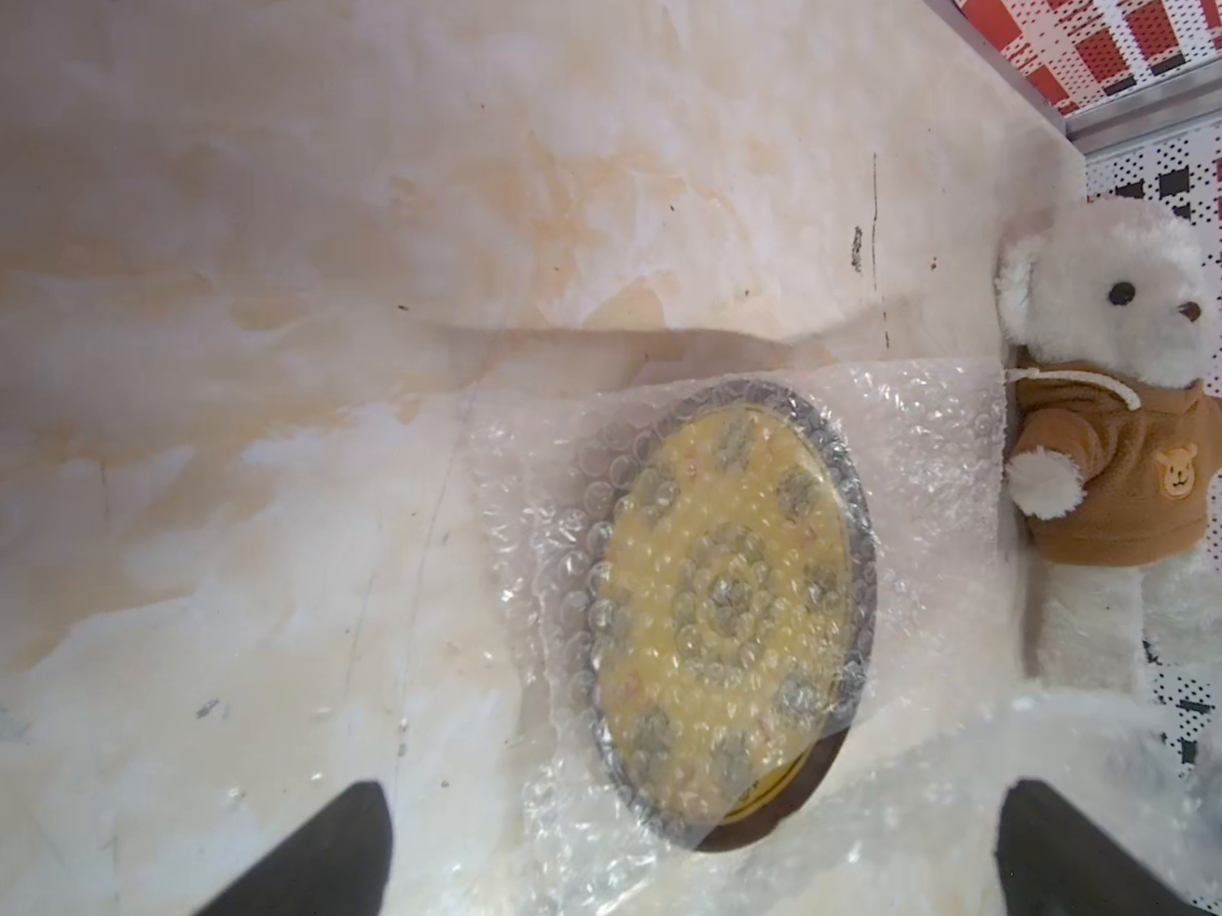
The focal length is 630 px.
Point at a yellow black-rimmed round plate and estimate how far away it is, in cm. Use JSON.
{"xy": [729, 618], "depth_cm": 23.9}
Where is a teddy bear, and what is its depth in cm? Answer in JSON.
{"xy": [1108, 303], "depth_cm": 38.3}
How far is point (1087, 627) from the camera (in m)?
0.40
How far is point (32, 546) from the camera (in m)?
0.12
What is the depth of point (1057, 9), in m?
0.46
